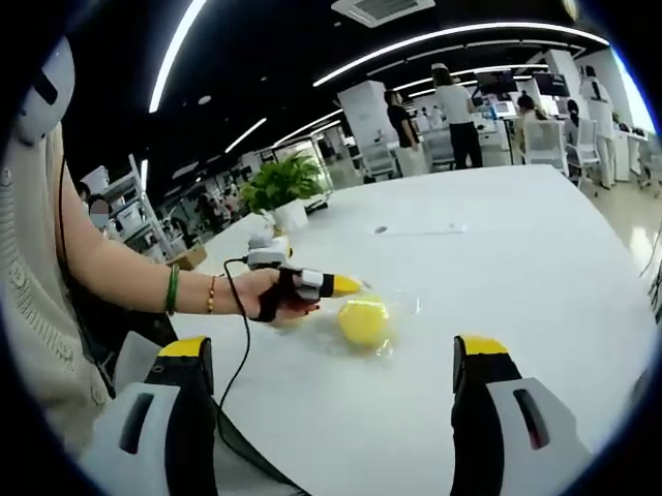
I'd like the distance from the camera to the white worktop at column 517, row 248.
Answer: 32 cm.
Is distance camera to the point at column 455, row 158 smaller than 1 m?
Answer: No.
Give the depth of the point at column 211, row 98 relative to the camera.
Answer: 267 cm.
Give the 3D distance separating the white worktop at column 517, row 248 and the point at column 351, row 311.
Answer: 36 cm.
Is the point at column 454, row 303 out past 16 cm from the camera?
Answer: Yes.
